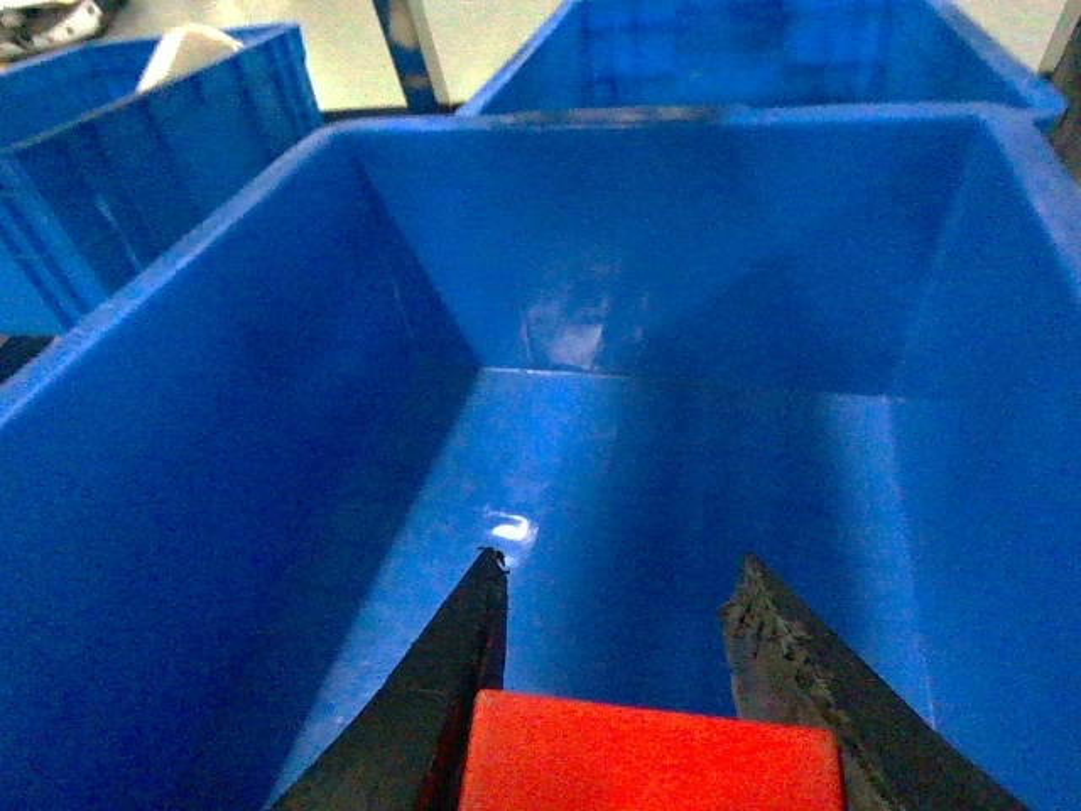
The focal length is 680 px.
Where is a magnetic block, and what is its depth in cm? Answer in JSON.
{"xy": [651, 757], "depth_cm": 6.6}
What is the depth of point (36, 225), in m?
0.502
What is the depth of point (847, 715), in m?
0.067
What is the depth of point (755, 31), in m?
0.655
